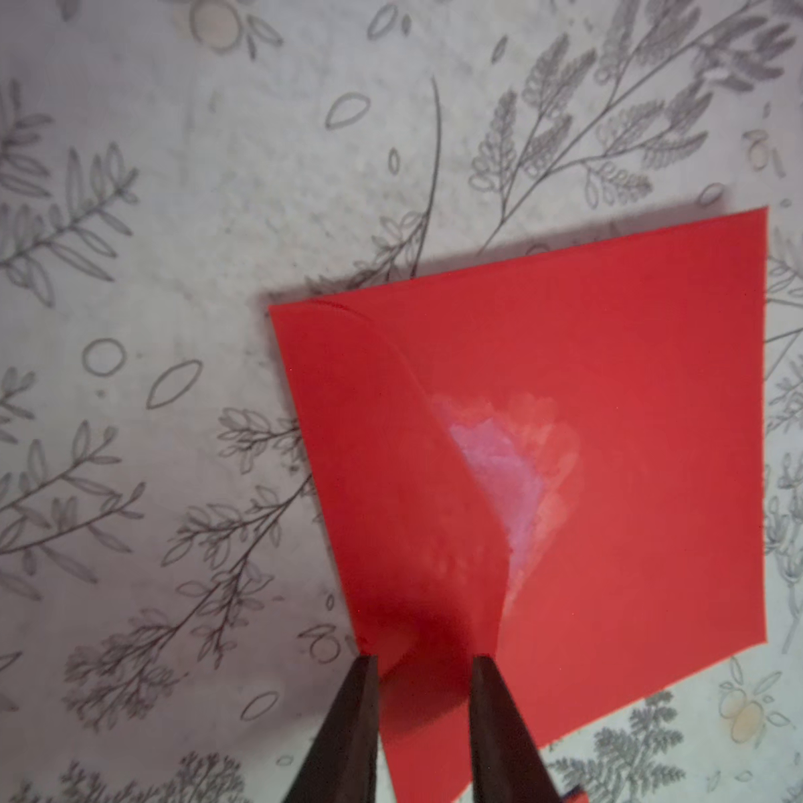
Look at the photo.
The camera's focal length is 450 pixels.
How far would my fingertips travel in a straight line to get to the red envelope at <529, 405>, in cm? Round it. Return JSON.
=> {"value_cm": 6}
